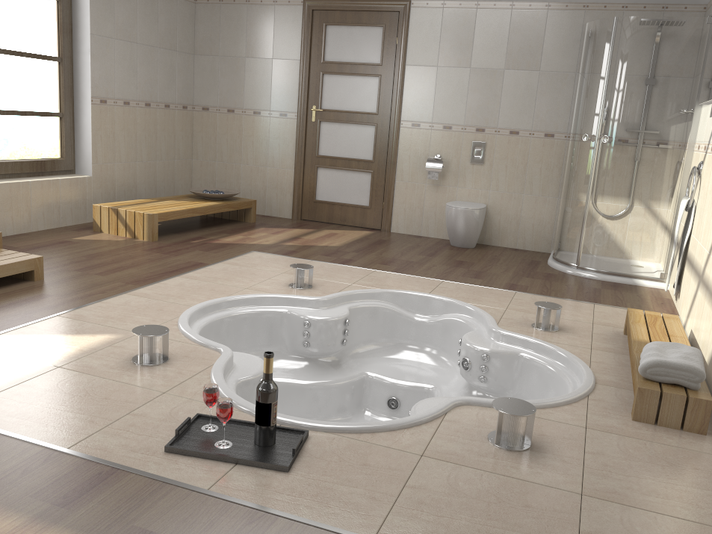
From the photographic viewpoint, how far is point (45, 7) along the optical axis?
526cm

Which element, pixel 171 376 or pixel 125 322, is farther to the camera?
pixel 125 322

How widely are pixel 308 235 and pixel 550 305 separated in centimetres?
278

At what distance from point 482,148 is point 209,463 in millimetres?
4633

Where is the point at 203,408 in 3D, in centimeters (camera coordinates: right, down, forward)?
(-55, 51, 238)

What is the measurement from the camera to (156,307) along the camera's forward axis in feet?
11.6

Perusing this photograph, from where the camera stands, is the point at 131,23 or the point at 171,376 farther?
the point at 131,23

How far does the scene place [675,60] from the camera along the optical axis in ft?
15.2

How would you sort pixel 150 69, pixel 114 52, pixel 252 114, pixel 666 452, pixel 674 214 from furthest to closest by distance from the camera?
pixel 252 114 → pixel 150 69 → pixel 114 52 → pixel 674 214 → pixel 666 452

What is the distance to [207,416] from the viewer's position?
2280 mm

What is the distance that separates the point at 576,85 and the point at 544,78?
28 centimetres

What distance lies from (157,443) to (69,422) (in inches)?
13.3

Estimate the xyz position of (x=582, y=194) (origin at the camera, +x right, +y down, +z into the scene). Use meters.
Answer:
(1.74, -0.56, 5.09)

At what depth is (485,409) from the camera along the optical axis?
100 inches

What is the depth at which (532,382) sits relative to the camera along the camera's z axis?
11.0 ft

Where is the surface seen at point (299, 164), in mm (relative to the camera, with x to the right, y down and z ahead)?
(-572, -1031, 6682)

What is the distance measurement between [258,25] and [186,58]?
2.74 ft

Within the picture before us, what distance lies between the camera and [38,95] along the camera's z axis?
531 cm

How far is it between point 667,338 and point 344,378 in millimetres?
1701

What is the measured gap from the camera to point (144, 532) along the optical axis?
1.67m

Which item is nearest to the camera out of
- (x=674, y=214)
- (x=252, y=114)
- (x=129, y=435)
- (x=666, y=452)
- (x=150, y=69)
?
(x=129, y=435)

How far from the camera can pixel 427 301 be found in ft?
13.6

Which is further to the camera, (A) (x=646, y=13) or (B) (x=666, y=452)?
(A) (x=646, y=13)
